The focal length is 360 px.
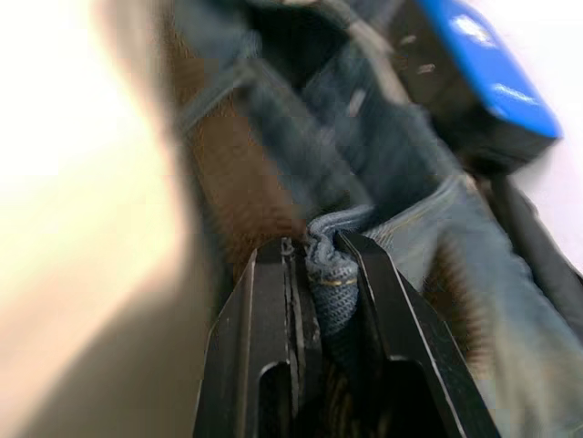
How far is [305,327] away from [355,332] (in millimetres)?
11

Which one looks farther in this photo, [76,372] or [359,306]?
[76,372]

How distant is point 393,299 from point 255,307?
1.00 inches

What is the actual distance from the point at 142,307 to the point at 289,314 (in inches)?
2.73

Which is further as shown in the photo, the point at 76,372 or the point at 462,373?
the point at 76,372

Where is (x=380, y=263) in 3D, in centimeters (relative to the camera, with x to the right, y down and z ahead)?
(1.9, 1.0, 7.4)

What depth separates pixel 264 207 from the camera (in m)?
0.105

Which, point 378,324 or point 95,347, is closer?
point 378,324

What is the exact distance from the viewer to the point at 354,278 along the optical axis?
0.228 feet

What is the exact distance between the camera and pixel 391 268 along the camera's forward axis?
0.073m

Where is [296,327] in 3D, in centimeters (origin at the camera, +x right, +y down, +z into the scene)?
(0.1, 2.0, 6.3)

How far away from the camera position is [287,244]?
0.260ft

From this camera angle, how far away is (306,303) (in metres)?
0.066

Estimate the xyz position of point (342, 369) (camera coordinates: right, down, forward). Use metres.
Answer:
(0.010, 0.028, 0.065)

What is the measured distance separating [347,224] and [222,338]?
0.053 meters

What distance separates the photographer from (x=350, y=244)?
3.12 inches

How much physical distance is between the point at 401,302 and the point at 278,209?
1.87 inches

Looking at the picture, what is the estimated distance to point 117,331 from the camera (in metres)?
0.106

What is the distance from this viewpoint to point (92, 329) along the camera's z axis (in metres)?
0.104

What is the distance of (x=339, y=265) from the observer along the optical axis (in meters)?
0.070
